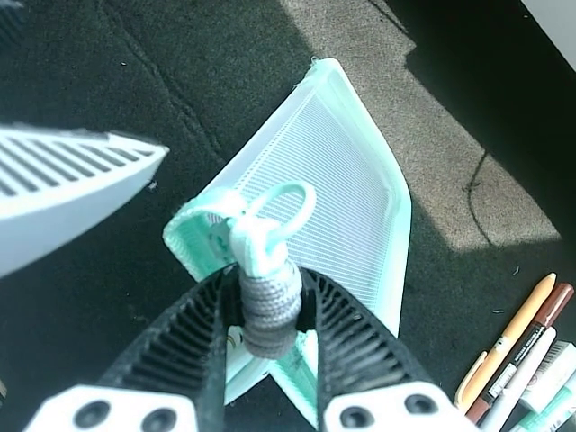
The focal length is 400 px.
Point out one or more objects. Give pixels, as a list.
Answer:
- grey cord (269, 301)
- mint mesh pouch (332, 180)

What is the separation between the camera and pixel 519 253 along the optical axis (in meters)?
0.333

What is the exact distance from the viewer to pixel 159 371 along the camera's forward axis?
87 millimetres

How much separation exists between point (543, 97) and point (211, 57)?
0.919 feet

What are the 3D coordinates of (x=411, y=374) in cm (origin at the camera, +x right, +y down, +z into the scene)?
(2.4, 3.3, 8.5)

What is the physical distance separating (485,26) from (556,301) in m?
0.235

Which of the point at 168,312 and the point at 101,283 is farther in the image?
the point at 101,283

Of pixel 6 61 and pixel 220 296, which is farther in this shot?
pixel 6 61

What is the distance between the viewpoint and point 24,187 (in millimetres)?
82

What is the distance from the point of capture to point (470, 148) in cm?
33.7

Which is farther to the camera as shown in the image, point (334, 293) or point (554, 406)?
point (554, 406)

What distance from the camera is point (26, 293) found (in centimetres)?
27.9

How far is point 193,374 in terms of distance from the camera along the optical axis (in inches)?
3.45

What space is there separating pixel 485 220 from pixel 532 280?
0.062 metres

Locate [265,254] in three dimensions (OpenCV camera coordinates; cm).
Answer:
(-0.9, 1.1, 11.7)

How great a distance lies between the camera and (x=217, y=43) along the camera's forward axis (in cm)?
31.7

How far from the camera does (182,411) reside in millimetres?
71

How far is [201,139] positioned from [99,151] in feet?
0.695
